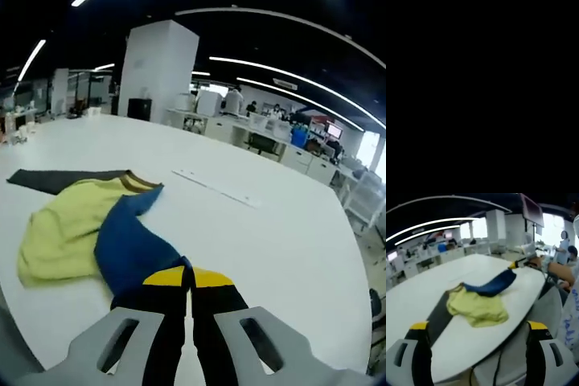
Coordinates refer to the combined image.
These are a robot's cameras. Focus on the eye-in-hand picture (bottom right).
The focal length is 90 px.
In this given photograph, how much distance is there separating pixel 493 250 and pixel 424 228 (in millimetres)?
4555

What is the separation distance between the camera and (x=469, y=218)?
3893 millimetres

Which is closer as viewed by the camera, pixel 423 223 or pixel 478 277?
pixel 478 277

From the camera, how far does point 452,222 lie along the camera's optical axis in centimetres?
401.4

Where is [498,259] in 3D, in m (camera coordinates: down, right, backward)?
(-0.393, 0.213, -1.071)

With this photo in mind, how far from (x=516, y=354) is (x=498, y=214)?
4.900m

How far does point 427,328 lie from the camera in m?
0.071

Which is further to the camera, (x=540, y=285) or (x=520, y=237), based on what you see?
(x=520, y=237)

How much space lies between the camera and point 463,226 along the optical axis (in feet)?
14.662

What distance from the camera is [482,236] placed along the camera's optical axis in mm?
4424

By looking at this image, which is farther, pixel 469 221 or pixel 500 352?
pixel 469 221

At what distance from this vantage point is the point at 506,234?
4.152m

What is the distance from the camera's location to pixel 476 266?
901 millimetres

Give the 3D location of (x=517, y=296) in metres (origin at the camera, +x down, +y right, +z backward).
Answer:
(0.042, 0.205, -0.475)

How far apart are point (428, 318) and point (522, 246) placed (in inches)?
23.98

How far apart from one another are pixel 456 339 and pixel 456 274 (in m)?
0.608

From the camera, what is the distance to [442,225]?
12.657ft
